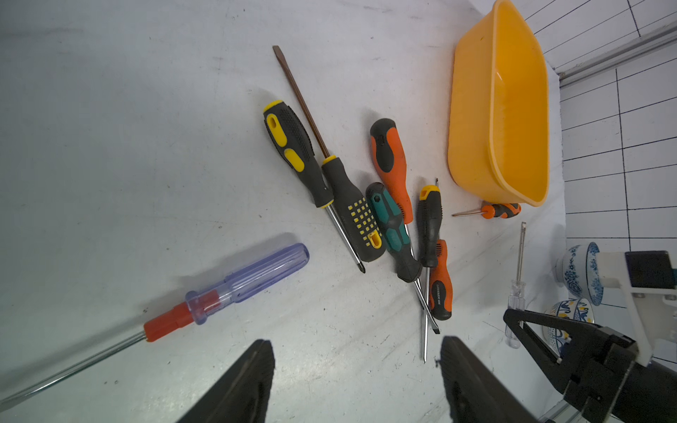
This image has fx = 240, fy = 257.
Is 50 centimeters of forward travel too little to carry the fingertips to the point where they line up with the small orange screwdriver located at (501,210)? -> No.
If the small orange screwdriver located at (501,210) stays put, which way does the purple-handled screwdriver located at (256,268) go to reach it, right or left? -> Right.
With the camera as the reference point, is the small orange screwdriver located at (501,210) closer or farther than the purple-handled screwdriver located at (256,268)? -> Farther.
